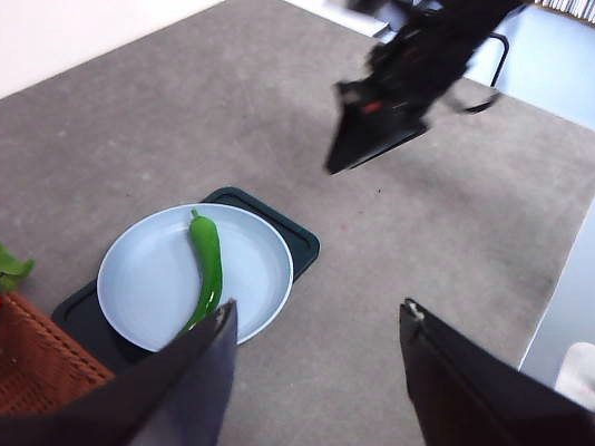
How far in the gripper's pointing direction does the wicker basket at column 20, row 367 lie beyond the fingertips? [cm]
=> 27.2 centimetres
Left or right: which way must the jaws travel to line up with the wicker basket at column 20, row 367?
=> Left
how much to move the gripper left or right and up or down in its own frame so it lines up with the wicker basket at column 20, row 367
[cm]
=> Left by 27.4 centimetres; down by 22.2 centimetres
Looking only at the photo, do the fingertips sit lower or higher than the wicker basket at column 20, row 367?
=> Higher
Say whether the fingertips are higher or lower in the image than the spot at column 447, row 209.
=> Lower
